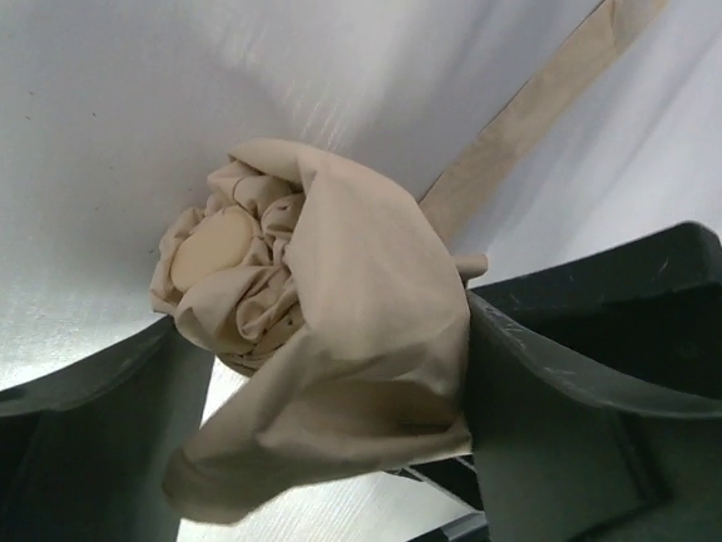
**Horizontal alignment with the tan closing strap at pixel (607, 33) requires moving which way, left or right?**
Right

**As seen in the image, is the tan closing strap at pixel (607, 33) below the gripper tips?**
No

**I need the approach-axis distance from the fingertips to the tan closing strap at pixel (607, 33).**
10.5 cm

